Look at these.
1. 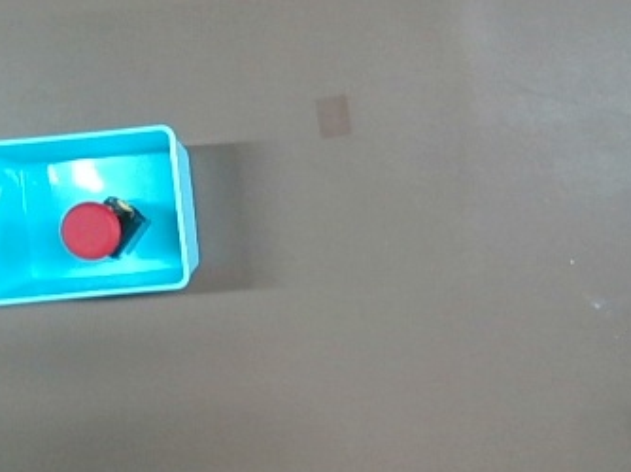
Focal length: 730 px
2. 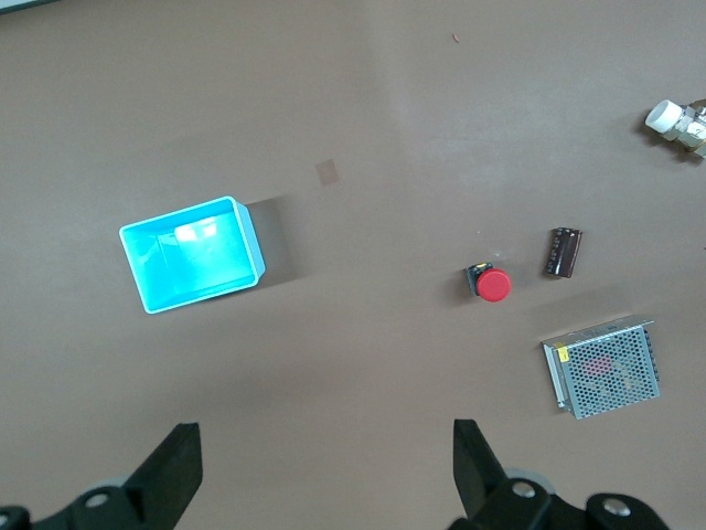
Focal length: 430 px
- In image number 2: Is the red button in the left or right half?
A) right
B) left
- A
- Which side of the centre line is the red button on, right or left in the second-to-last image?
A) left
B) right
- A
